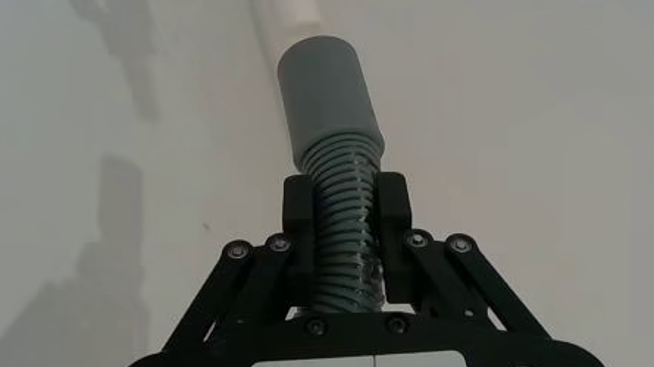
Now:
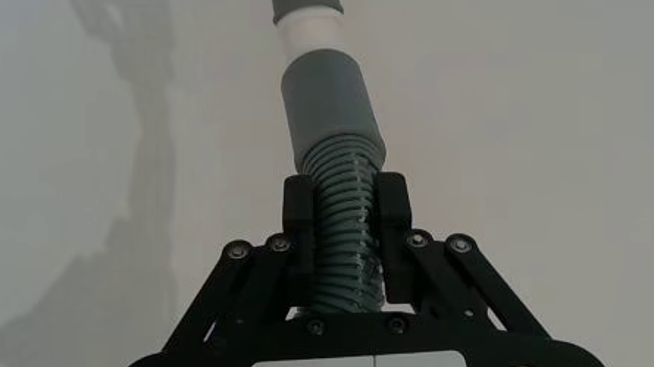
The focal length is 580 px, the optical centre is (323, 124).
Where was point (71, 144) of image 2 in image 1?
[76, 110]
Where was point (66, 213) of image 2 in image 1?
[79, 168]
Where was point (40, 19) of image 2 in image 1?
[39, 4]
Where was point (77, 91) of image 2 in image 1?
[76, 66]
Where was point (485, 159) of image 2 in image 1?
[432, 120]
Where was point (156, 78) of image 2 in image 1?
[140, 56]
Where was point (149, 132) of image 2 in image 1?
[139, 102]
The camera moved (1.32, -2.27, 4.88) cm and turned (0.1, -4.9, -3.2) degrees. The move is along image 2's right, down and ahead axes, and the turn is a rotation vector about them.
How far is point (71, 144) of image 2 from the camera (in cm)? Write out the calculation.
Match in image 1: (76, 110)
Lens distortion: small
With the camera's turn undone = (76, 110) rotated by (-0.1, 4.9, 3.2) degrees = (134, 99)
Shift in x = 134 − 71 = 63 px
Pixels from centre = 134 − 323 = -189 px
Depth = (focal length × move right − pixels from centre × move ahead) ÷ shift = (580 × 1.32 − (-189) × 4.88) ÷ 63 = (765.6 − (-922.32)) ÷ 63 = 1687.92 ÷ 63 = 26.8 cm
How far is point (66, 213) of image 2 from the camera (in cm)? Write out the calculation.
Match in image 1: (79, 168)
Lens distortion: small
With the camera's turn undone = (79, 168) rotated by (-0.1, 4.9, 3.2) degrees = (133, 156)
Shift in x = 133 − 66 = 67 px
Pixels from centre = 133 − 323 = -190 px
Depth = (focal length × move right − pixels from centre × move ahead) ÷ shift = (580 × 1.32 − (-190) × 4.88) ÷ 67 = (765.6 − (-927.2)) ÷ 67 = 1692.8 ÷ 67 = 25.3 cm
